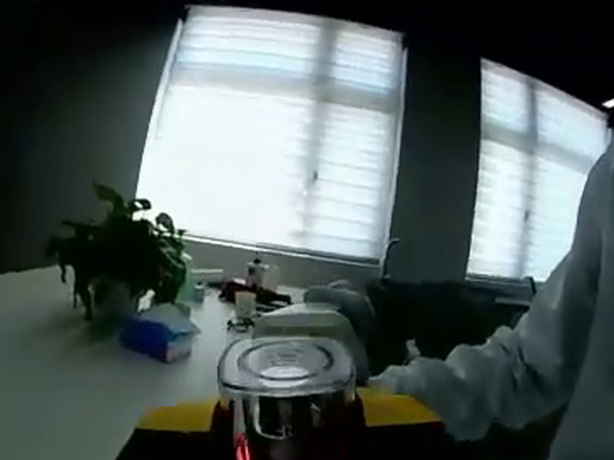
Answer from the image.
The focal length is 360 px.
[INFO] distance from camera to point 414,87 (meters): 2.38
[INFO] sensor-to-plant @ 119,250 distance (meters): 0.80
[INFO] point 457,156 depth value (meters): 2.40
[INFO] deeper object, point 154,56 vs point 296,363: point 154,56
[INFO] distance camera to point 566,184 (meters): 2.52
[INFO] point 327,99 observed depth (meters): 2.41
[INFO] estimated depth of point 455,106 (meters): 2.40
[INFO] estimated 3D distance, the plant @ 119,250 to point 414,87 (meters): 2.30
